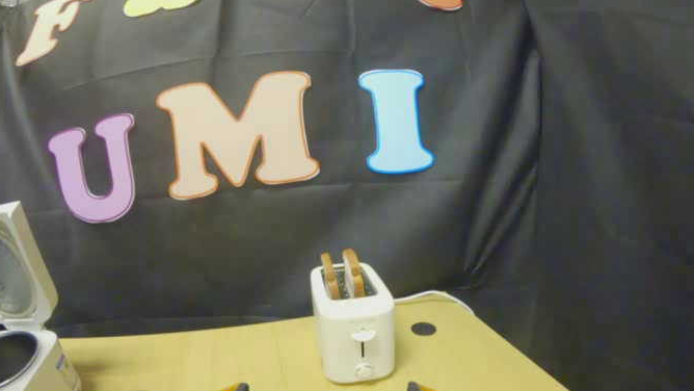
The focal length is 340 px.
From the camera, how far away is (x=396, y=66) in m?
0.818

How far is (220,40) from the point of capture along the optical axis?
2.311 ft

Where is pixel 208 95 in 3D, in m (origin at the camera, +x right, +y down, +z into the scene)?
(-0.320, -0.285, 0.711)

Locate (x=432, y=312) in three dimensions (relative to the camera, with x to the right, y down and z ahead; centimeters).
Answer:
(20.2, 30.0, 70.3)

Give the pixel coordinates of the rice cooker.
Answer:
[5,384]

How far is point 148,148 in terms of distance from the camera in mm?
679

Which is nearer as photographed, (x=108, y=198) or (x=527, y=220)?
(x=108, y=198)

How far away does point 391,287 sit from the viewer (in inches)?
32.17

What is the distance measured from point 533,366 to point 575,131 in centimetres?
71.3

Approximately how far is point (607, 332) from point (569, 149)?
58.5 cm

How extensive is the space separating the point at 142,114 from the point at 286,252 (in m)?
0.535

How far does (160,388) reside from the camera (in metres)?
0.428

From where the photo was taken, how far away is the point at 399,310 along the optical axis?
2.387 feet

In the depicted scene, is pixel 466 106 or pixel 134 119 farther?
pixel 466 106

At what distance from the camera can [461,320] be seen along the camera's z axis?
65.5 centimetres

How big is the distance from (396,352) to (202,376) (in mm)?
375

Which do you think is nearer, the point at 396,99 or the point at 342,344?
the point at 342,344

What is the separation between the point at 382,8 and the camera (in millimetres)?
801
